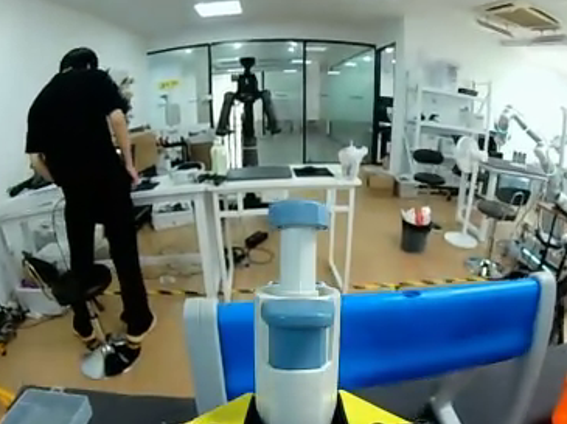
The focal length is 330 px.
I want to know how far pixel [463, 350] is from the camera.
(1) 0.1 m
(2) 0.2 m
2
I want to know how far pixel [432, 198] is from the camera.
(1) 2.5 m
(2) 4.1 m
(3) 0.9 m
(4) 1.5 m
2
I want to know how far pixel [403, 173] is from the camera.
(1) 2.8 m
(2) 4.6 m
2
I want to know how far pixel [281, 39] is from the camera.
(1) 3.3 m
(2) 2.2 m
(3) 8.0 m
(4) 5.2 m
4
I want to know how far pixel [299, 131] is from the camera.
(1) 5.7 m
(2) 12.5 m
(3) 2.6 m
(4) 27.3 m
1
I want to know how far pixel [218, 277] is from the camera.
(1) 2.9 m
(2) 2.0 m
2
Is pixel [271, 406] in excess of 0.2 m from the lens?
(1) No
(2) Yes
1
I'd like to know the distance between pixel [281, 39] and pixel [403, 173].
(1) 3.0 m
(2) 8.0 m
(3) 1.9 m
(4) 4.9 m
1
